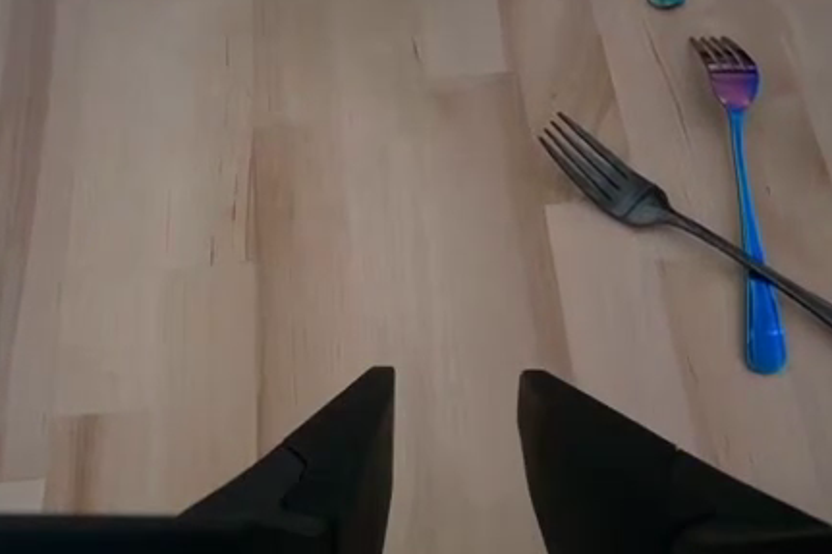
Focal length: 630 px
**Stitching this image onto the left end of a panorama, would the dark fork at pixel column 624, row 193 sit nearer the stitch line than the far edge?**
yes

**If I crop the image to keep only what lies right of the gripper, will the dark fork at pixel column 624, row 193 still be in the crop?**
yes

